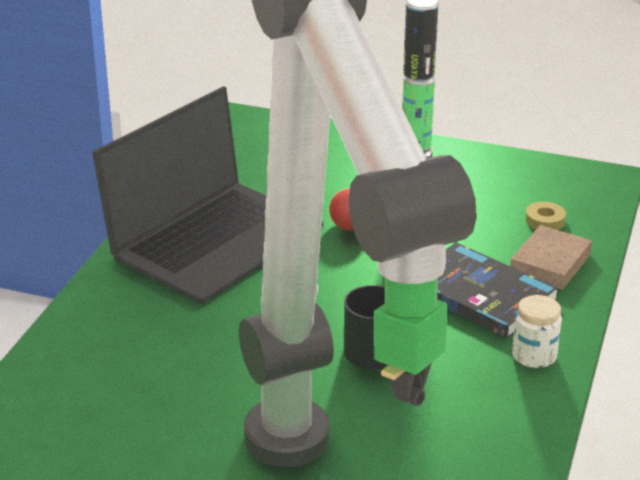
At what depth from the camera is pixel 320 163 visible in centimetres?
160.6

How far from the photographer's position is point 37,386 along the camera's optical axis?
2.02 meters

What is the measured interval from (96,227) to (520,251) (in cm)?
146.9

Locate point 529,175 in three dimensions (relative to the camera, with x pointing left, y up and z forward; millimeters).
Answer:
(-396, 122, 2552)

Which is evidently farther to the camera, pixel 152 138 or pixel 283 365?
pixel 152 138

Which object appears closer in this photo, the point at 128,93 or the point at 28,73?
the point at 28,73

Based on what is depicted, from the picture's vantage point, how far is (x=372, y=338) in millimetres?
2025

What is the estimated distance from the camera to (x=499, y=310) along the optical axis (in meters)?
2.15

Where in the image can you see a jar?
[537,331]

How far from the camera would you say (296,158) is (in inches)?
62.43

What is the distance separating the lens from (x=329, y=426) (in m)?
1.90

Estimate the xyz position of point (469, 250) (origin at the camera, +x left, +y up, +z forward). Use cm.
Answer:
(-25.4, -1.8, 229.2)

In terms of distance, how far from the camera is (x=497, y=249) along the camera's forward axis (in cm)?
233.7

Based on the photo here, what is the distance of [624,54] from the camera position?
4925 millimetres

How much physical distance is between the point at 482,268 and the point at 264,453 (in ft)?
1.88

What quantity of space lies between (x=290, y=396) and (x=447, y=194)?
56.7 cm

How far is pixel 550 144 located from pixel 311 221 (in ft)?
9.23

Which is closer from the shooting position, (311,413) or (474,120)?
(311,413)
